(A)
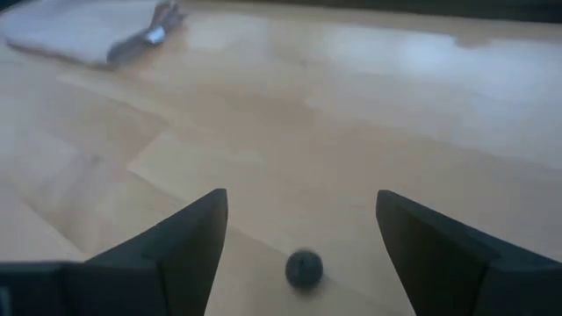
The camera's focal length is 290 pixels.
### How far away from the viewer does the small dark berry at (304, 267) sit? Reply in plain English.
The camera is 125 mm from the small dark berry at (304, 267).

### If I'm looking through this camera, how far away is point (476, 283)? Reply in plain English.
Estimated at 61 mm.

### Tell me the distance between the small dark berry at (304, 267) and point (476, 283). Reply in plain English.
Just about 75 mm.

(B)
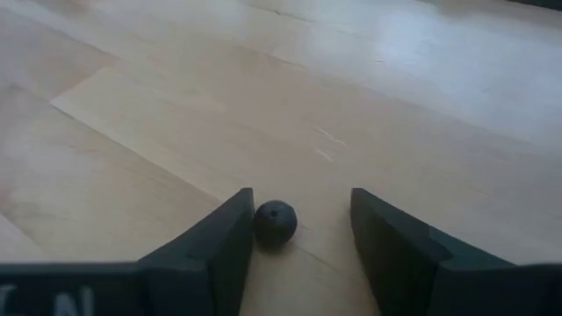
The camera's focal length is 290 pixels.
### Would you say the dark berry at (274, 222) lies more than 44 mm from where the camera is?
yes

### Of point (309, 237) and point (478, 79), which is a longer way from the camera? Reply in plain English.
It's point (478, 79).

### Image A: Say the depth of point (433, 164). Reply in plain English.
Depth: 152 mm.

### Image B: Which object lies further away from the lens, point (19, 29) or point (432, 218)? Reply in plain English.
Farther: point (19, 29)

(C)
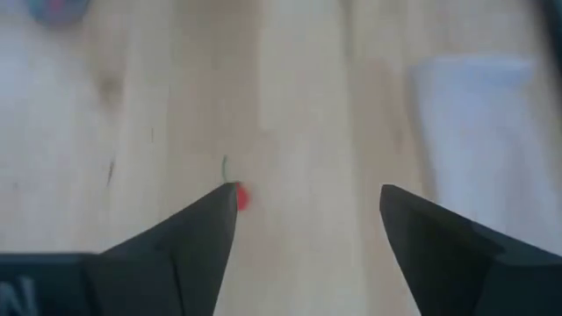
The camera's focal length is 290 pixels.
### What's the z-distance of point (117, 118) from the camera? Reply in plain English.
Approximately 279 mm.

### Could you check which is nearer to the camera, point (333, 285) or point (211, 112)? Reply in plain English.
The closer one is point (333, 285).

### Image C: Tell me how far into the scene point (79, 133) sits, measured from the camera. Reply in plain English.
274 mm.

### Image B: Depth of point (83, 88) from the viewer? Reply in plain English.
145 mm, roughly.

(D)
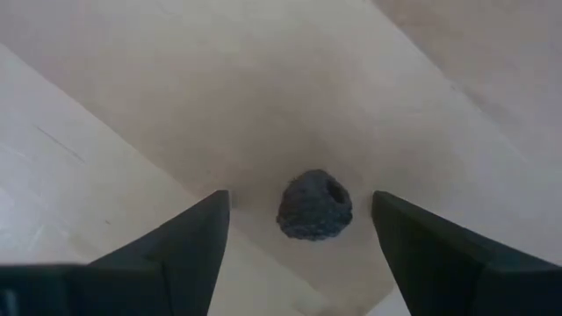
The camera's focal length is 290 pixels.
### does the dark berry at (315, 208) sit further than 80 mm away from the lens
yes

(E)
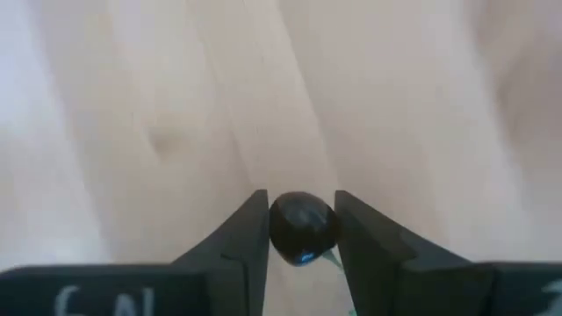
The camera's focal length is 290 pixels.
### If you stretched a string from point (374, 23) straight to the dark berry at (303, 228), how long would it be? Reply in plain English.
Just about 119 mm.

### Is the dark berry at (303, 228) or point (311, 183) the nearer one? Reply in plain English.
The dark berry at (303, 228) is nearer the lens.

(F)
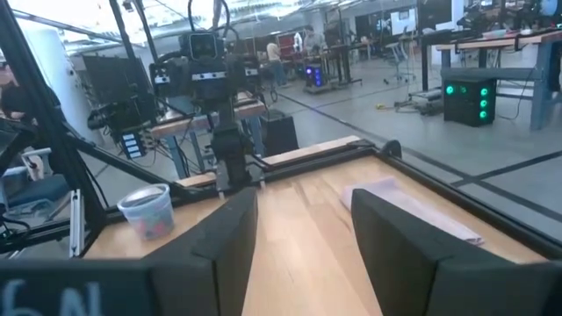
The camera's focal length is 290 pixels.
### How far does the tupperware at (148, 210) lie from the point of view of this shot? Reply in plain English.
567 mm or so.

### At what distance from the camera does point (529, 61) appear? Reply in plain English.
Around 2918 mm.

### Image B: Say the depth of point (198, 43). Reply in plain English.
Around 154 mm.

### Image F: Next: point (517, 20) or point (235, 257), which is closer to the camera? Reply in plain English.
Point (235, 257) is closest.

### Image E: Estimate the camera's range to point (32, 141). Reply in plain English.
171 mm.

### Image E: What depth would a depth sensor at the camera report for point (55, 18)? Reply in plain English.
Its depth is about 168 mm.

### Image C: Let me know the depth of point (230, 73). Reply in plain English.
The depth is 293 mm.

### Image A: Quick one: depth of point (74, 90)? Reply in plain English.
Looks like 289 mm.

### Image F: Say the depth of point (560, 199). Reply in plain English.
1699 mm from the camera.

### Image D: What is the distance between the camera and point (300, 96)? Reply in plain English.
Roughly 103 mm from the viewpoint.

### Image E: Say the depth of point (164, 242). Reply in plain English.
That's 164 mm.

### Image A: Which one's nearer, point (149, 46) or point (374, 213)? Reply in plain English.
Point (374, 213), I think.

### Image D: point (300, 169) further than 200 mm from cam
no

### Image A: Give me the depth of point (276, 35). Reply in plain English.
The camera is 293 mm from point (276, 35).

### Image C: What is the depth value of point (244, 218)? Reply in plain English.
Maybe 258 mm.

